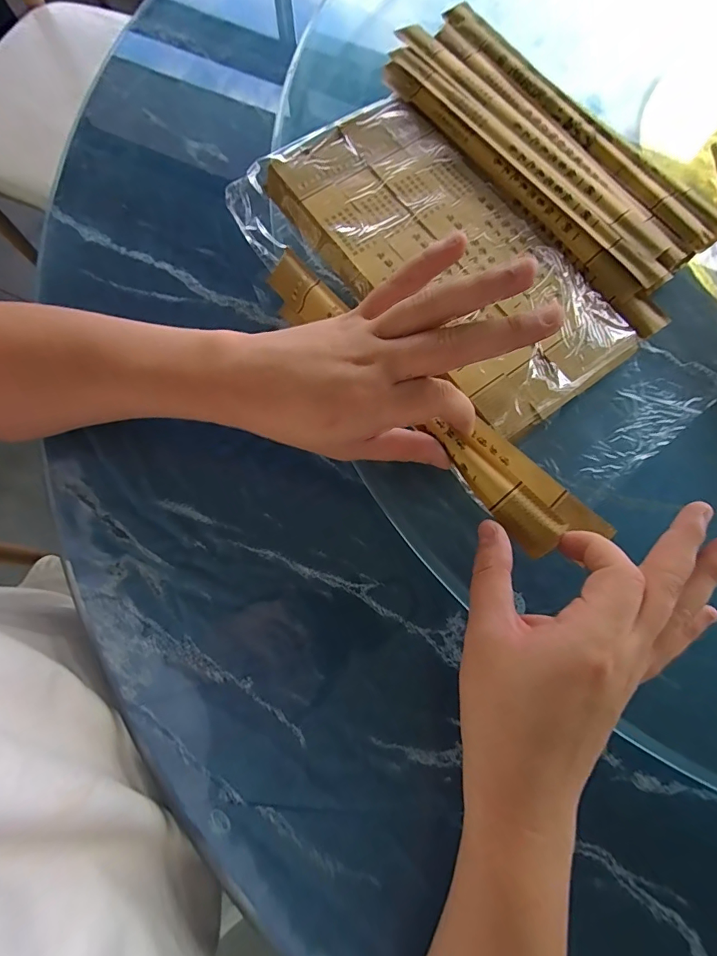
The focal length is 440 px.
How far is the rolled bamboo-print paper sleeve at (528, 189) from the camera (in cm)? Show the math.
Endpoints: (390, 58), (661, 328)
Real size ≈ 27.5 cm
Apparent size = √((661 - 390)² + (328 - 58)²) = 383 px
Depth = focal length × real size / apparent size = 440 × 27.5 / 383 = 31.6 cm
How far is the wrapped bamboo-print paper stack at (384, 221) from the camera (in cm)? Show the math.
Endpoints: (318, 131), (584, 390)
Real size ≈ 26.7 cm
Apparent size = √((584 - 318)² + (390 - 131)²) = 371 px
Depth = focal length × real size / apparent size = 440 × 26.7 / 371 = 31.7 cm
